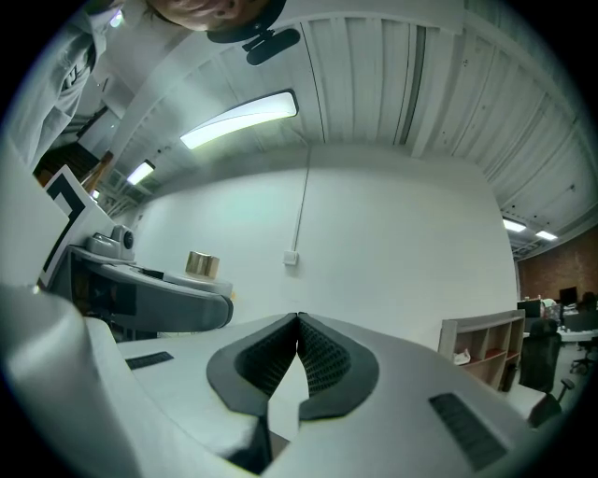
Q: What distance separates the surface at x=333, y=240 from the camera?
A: About 91.9 centimeters from the camera.
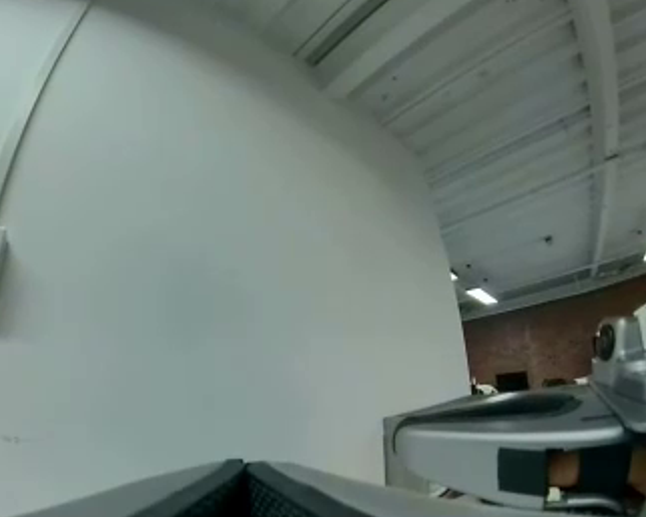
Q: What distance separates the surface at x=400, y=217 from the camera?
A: About 150.2 centimeters from the camera.
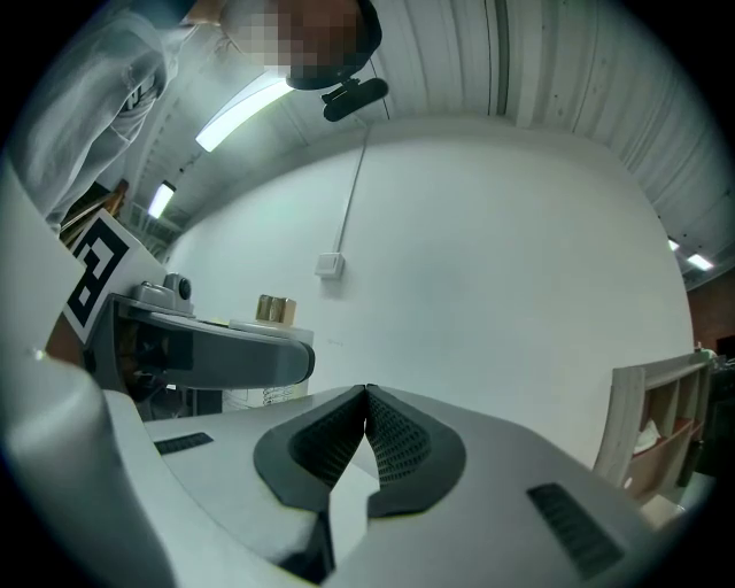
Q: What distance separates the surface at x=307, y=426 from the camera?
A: About 5.9 centimeters from the camera.
